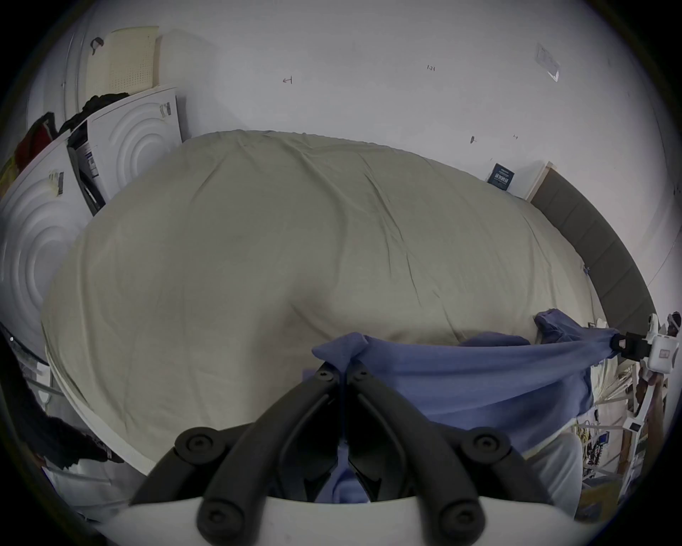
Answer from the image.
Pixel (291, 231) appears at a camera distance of 33 cm.
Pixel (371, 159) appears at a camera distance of 62 cm.
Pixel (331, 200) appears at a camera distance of 40 cm.
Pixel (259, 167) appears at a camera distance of 47 cm.
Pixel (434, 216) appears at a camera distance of 44 cm.
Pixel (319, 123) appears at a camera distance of 81 cm.
